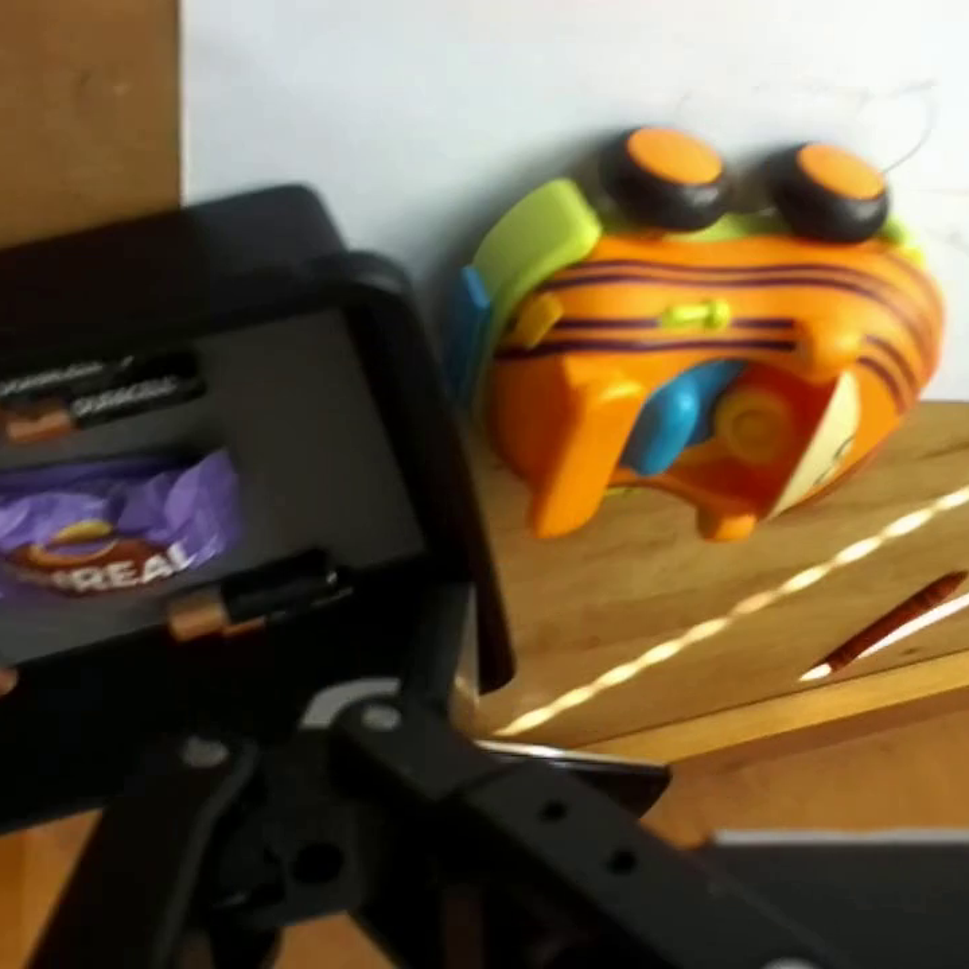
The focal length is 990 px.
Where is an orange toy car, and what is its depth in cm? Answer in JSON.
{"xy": [696, 302], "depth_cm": 20.7}
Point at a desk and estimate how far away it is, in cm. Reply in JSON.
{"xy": [607, 578], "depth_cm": 37.9}
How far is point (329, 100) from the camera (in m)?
0.20
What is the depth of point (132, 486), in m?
0.24
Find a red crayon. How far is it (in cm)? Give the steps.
Location: (890, 626)
Edges: (823, 668), (968, 571)
Size in the image = √((968 - 823)² + (668 - 571)²) = 174 px
Physical size ≈ 8.8 cm
Depth = focal length · physical size / size in the image = 990 · 8.8 / 174 = 50.1 cm
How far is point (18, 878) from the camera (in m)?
0.34
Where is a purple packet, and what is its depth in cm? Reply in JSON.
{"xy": [84, 532], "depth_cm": 23.8}
